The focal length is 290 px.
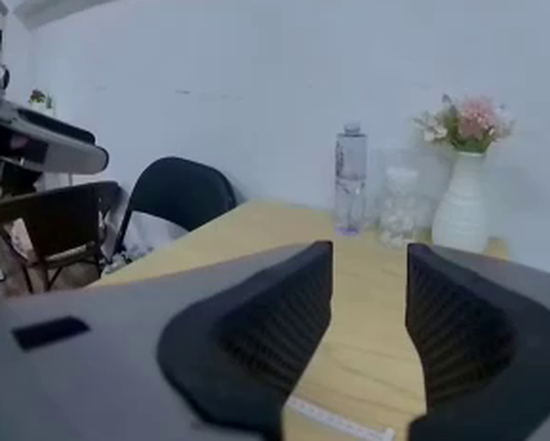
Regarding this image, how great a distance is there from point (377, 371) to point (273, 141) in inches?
21.67

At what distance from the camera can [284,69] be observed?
0.62 m

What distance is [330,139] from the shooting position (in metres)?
0.62

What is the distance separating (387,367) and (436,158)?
39.1 cm

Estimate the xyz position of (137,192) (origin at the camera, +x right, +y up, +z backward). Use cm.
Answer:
(-44.5, 6.7, -97.0)

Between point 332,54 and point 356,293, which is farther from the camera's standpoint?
point 332,54

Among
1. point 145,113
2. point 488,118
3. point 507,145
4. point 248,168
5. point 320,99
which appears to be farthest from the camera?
point 145,113

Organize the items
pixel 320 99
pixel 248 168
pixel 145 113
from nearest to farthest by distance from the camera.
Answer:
1. pixel 320 99
2. pixel 248 168
3. pixel 145 113

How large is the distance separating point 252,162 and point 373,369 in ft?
1.90

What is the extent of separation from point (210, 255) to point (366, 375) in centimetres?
33.6

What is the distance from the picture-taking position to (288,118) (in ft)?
2.19

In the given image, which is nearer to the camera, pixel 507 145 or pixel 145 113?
pixel 507 145

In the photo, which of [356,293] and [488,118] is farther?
[356,293]

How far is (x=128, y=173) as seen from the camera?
119.5 centimetres

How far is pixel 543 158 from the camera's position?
0.38m

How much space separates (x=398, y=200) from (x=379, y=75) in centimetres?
26.2

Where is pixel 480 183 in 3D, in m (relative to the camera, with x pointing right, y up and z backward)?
(0.331, 0.040, -0.396)

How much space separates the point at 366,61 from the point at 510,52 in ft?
0.98

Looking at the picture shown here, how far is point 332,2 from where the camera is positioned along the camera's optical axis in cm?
49.3

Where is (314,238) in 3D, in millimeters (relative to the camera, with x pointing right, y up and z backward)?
(77, -37, -595)

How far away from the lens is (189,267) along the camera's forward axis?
0.53 m

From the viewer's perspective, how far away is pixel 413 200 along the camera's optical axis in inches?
18.84

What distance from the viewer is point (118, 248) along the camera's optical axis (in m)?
0.98
